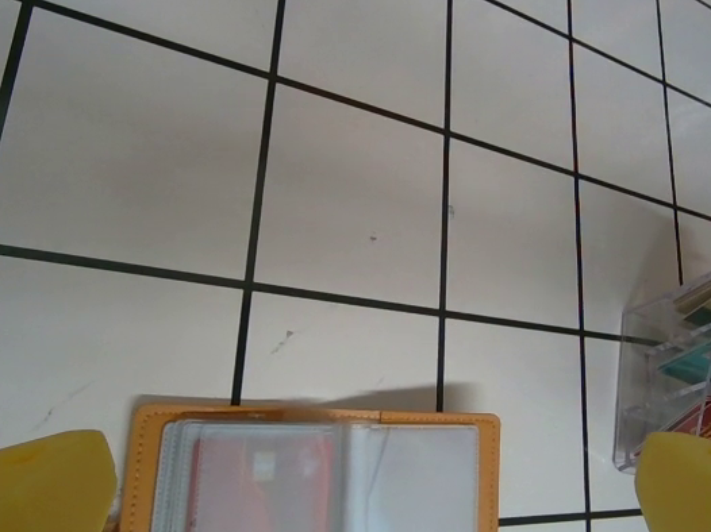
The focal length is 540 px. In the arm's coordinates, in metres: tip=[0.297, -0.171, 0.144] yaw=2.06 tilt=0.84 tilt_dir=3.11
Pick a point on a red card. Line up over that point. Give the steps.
Red card: pixel (262, 502)
Where the gripper would land: (208, 421)
Offset right in the image ≈ 0.022 m
Offset up in the image ≈ -0.030 m
Image right, in the arm's axes = (cos(yaw), sin(yaw)) = (cos(2.06), sin(2.06)) = (-0.470, 0.883)
Image up, in the arm's axes = (-sin(yaw), cos(yaw)) = (-0.883, -0.470)
Move = offset right × image right + offset up × image up = 0.022 × (-0.470, 0.883) + (-0.030) × (-0.883, -0.470) = (0.016, 0.034) m
Goal = tip + move = (0.297, -0.171) + (0.016, 0.034) = (0.313, -0.137) m
Length of the move = √(0.016² + 0.034²) = 0.038 m
Lined up to begin with (within 0.02 m)? 0.038 ≥ 0.02, so no
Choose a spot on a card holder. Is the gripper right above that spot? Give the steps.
Card holder: pixel (316, 489)
Where the gripper would land: (208, 421)
Offset right in the image ≈ 0.044 m
Offset up in the image ≈ -0.027 m
Image right, in the arm's axes = (cos(yaw), sin(yaw)) = (cos(2.06), sin(2.06)) = (-0.470, 0.883)
Image up, in the arm's axes = (-sin(yaw), cos(yaw)) = (-0.883, -0.470)
Move = offset right × image right + offset up × image up = 0.044 × (-0.470, 0.883) + (-0.027) × (-0.883, -0.470) = (0.003, 0.052) m
Goal = tip + move = (0.297, -0.171) + (0.003, 0.052) = (0.300, -0.119) m
Length of the move = √(0.003² + 0.052²) = 0.052 m
Lined up (within 0.02 m)? 0.052 ≥ 0.02, so no
